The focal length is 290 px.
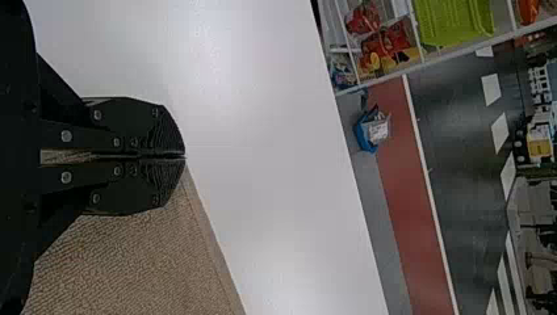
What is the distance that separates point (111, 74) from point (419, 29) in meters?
1.19

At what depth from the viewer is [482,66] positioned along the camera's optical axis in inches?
211.24

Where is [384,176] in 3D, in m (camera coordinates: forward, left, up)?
(2.124, -0.790, -0.152)

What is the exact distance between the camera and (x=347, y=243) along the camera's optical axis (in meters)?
0.33

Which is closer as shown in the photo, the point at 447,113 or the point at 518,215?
the point at 447,113

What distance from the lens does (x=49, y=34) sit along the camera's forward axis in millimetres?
161

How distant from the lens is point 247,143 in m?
0.25

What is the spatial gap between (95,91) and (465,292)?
3.88 metres

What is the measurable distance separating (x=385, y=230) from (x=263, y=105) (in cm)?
199.6

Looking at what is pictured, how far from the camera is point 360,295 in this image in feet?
1.11

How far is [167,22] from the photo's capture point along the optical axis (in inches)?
8.36

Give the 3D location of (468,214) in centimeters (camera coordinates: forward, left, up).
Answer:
(349.2, -235.0, -72.5)

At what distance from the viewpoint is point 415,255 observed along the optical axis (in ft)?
7.63

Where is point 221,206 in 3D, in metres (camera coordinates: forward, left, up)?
(0.225, 0.045, -0.040)

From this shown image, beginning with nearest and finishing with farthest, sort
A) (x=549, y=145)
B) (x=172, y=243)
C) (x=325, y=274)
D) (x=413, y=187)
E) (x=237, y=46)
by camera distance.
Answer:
(x=172, y=243)
(x=237, y=46)
(x=325, y=274)
(x=413, y=187)
(x=549, y=145)

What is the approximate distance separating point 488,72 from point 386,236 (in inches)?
215.68

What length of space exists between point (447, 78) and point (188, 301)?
13.935 ft

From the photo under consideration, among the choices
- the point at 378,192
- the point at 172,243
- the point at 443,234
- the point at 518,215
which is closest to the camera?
the point at 172,243

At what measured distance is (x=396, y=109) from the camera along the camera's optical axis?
2.42m

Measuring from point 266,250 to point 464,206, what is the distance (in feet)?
12.92

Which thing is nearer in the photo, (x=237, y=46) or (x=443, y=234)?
(x=237, y=46)

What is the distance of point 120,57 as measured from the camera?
0.19 metres

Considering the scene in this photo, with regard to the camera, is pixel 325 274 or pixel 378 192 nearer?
pixel 325 274
